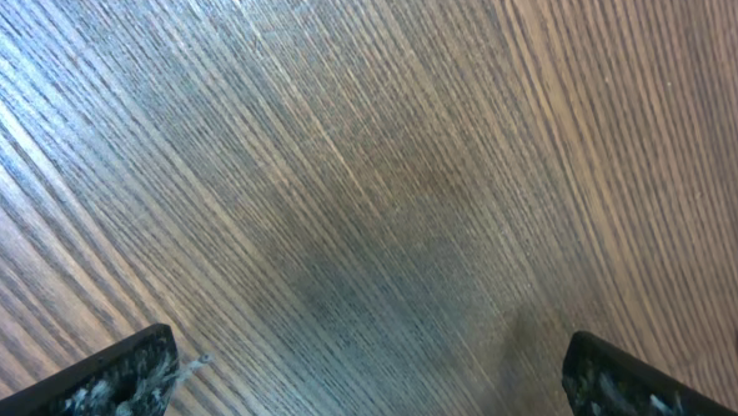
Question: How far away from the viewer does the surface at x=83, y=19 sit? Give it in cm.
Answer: It's about 9.7 cm away.

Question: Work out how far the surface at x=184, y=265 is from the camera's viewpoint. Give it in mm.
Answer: It's about 116 mm away.

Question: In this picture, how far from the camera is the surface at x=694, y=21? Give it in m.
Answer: 0.117 m.

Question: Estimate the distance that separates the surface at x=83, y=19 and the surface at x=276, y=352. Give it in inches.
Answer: 4.1 in or so.

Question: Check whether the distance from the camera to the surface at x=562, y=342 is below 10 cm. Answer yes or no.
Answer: no

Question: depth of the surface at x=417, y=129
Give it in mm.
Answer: Roughly 115 mm.

